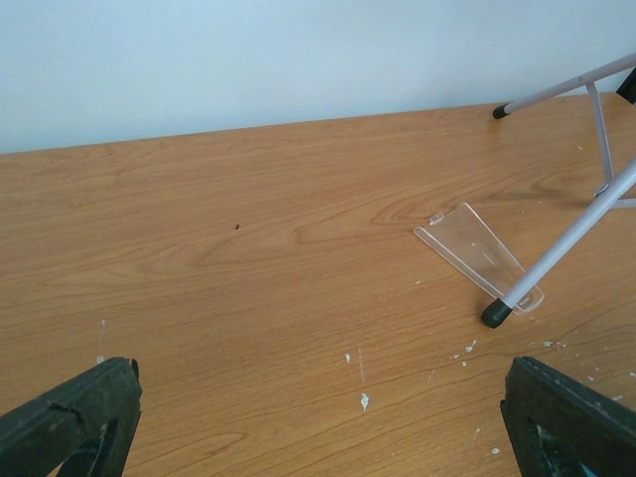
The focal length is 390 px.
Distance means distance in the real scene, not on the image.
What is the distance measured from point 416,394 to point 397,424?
3.2 cm

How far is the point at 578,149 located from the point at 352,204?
1.285ft

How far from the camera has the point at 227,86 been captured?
0.488 metres

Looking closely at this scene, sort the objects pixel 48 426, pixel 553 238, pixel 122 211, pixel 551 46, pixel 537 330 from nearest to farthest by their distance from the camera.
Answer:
pixel 48 426 < pixel 537 330 < pixel 122 211 < pixel 553 238 < pixel 551 46

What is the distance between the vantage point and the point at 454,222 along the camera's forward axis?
459 mm

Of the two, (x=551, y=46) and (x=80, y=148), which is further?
(x=551, y=46)

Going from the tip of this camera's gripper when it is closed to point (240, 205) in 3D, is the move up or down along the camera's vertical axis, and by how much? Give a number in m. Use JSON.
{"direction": "up", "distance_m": 0.074}

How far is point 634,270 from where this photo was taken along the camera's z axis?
0.442m

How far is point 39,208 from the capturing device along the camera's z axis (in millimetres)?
406

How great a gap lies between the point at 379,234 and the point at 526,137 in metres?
0.331

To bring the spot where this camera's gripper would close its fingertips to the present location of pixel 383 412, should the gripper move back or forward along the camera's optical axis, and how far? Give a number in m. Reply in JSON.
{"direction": "forward", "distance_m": 0.220}

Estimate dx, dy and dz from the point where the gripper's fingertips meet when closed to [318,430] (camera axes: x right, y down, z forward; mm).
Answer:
(2, 114, 206)

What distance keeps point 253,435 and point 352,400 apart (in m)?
0.083

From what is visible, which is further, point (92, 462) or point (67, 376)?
point (67, 376)

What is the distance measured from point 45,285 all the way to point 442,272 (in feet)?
1.267

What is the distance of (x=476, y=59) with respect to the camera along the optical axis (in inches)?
22.70

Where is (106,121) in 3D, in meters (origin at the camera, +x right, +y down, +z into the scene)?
(-0.255, -0.145, 0.473)

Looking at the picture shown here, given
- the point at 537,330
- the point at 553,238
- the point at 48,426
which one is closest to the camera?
the point at 48,426

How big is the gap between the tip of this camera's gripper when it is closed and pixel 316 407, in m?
0.239

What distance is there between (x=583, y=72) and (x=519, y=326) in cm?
54.7

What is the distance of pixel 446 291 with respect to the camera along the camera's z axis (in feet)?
1.302

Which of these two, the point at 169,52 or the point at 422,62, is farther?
the point at 422,62

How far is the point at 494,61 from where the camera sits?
59.1 centimetres

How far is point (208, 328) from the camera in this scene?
344mm

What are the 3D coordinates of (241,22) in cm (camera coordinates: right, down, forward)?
(-8.2, -24.5, 43.5)

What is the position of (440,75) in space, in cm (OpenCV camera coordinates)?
(18.9, -24.7, 58.0)

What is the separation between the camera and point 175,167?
46.6 cm
